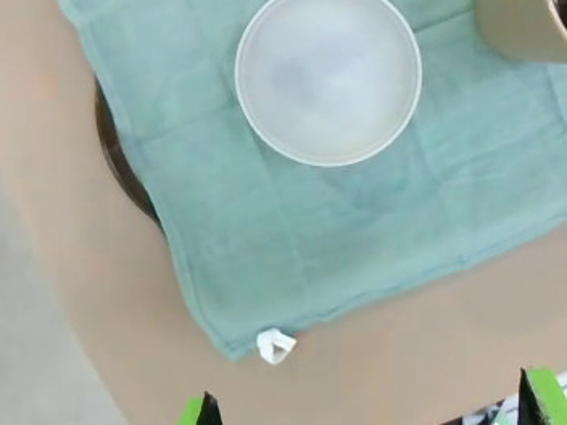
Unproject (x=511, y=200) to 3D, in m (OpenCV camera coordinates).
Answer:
(0.170, -0.008, 0.415)

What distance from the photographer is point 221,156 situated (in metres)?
0.406

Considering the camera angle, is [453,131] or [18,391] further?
[18,391]

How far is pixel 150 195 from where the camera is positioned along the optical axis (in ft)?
1.343

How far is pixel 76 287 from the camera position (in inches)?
16.70

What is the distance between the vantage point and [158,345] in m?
0.441

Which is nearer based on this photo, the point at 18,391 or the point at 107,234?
the point at 107,234

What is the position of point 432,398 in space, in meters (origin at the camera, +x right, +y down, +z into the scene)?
(0.124, 0.159, 0.468)

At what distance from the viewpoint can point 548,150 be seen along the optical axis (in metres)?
0.407

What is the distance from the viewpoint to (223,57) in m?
0.390

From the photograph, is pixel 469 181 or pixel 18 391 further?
pixel 18 391

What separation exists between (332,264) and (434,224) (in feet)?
0.263

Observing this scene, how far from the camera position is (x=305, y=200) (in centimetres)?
41.2

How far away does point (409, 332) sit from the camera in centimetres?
45.2

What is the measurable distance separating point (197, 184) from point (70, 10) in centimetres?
15.4

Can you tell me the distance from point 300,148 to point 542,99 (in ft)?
0.616

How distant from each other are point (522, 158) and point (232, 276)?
23.1 centimetres

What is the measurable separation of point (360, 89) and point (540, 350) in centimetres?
28.1

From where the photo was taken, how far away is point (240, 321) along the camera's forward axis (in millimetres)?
433

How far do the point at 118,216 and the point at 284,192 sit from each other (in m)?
0.122

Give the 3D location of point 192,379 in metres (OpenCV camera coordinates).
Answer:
(-0.073, 0.132, 0.449)
